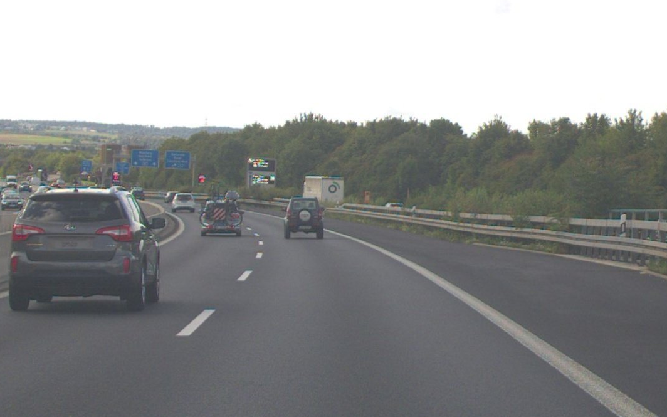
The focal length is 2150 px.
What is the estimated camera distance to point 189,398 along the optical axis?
1688cm

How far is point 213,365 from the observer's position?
19675mm

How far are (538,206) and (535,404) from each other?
180 feet

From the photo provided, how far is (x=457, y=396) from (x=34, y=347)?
6761 mm

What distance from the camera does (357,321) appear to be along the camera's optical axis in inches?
1051

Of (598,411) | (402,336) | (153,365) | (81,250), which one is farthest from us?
(81,250)

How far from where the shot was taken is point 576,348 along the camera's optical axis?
2226cm

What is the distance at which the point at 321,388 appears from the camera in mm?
17481

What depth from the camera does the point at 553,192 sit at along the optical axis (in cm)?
7119

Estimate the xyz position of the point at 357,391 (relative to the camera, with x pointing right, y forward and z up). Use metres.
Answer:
(0.19, 17.32, -1.47)

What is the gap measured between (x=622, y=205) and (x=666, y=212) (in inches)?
270

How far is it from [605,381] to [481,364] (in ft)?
6.14

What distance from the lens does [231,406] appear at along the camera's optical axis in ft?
52.7

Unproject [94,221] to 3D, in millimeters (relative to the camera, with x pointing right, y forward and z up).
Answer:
(-3076, 27802, -167)

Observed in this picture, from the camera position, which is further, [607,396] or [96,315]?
[96,315]

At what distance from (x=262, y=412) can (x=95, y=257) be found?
1249 centimetres

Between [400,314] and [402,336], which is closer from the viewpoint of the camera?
[402,336]

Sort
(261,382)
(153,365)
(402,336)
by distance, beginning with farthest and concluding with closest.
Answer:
1. (402,336)
2. (153,365)
3. (261,382)

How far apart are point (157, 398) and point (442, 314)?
1216 cm

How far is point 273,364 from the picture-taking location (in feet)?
65.5

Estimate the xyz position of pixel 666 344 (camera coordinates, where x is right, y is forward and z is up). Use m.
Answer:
(3.61, 23.20, -1.47)

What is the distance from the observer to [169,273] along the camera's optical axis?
1234 inches
